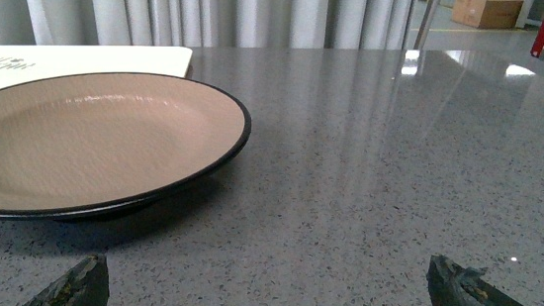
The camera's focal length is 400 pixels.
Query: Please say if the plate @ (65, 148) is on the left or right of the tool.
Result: Left
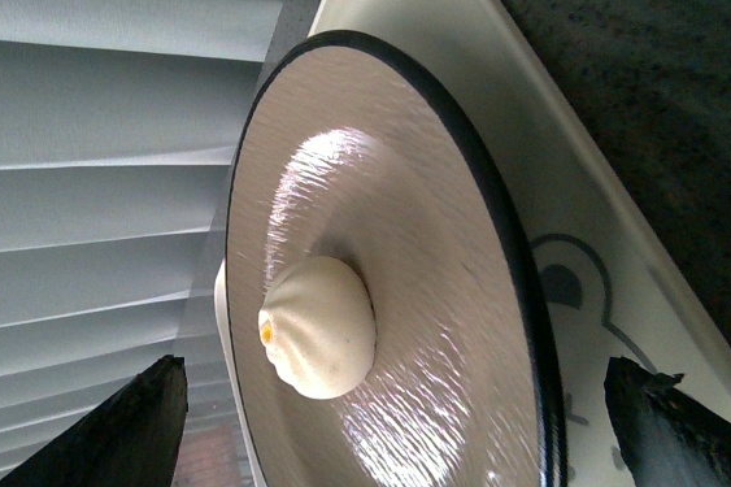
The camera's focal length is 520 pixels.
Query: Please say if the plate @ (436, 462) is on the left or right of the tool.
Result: Right
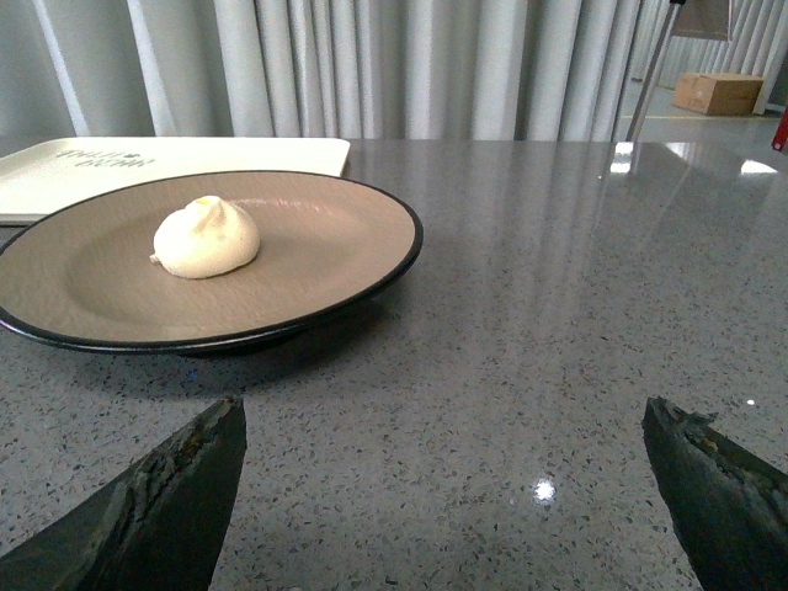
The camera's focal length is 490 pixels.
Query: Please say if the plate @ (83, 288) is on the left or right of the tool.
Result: Left
